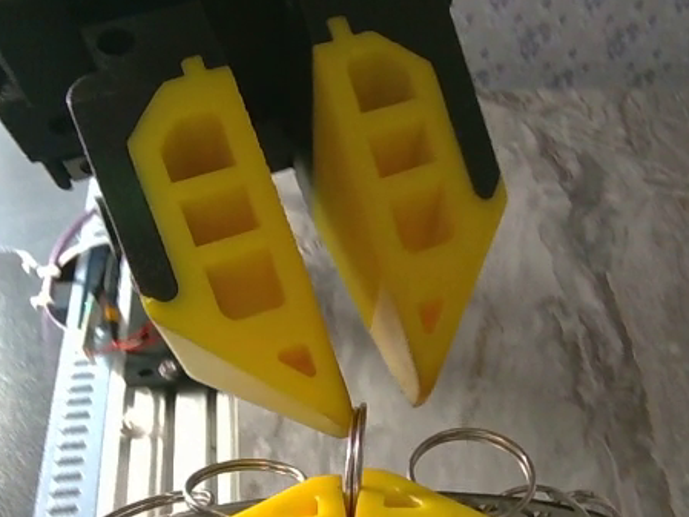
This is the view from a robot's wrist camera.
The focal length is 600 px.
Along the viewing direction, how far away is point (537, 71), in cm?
It's 77.0 centimeters away.
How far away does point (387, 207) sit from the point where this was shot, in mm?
It's 100 millimeters away.
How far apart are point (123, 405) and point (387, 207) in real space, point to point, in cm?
roughly 38.9 centimeters
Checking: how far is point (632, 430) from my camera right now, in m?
Close to 0.447 meters.
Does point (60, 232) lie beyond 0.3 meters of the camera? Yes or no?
Yes
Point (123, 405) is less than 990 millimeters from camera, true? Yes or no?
Yes
